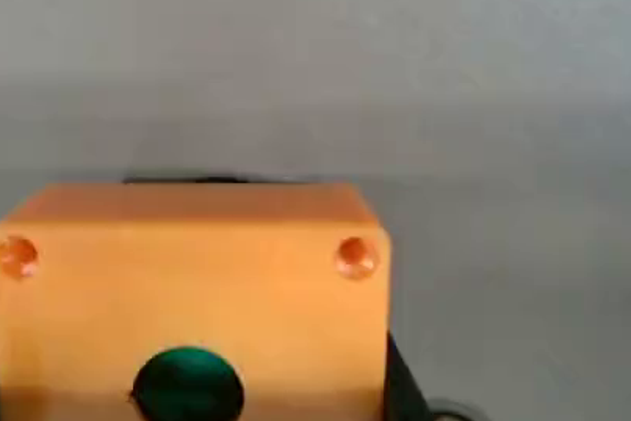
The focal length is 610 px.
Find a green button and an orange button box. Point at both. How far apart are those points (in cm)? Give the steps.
Green button: pixel (187, 393), depth ≈ 12.1 cm
Orange button box: pixel (85, 313), depth ≈ 11.8 cm
Difference across the image ≈ 2.6 cm
Depth difference = 12.1 - 11.8 = 0.3 cm
Distance = √(difference across the image² + depth difference²) = √(2.6² + 0.3²) = 2.6 cm
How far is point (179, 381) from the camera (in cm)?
12.1
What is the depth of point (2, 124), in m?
0.201
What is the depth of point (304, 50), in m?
0.198
